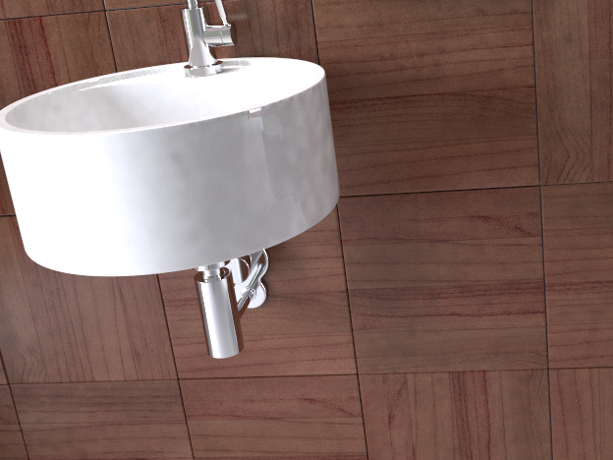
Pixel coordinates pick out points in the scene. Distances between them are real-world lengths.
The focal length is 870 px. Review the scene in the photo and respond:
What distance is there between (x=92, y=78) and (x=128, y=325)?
45cm

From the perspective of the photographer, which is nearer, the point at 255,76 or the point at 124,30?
the point at 255,76

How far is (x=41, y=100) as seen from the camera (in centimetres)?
121

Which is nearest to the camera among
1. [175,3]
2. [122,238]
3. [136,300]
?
[122,238]

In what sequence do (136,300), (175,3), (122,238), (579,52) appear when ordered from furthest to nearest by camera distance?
(136,300) > (175,3) > (579,52) > (122,238)

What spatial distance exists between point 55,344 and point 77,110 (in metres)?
0.49

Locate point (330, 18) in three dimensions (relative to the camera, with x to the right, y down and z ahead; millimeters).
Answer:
(35, -309, 1261)

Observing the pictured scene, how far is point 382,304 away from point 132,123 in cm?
49

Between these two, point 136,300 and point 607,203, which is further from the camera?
point 136,300

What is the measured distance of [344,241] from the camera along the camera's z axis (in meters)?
1.39

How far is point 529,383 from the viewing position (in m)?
1.42

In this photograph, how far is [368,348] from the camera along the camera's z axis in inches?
57.3

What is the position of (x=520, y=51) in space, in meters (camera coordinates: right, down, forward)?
(0.31, -0.26, 1.23)

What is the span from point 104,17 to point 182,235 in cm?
50

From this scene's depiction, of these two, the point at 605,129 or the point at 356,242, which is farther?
the point at 356,242

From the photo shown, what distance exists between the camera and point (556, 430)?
1.45m

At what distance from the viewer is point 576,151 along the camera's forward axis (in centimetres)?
126

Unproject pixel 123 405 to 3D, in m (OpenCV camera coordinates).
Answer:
(-0.32, 0.31, 1.59)

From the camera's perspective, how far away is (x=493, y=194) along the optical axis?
131 centimetres

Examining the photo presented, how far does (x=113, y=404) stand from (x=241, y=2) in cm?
76

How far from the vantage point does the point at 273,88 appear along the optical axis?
1235 mm

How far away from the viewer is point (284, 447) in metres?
1.56

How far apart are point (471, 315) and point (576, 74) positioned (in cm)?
42
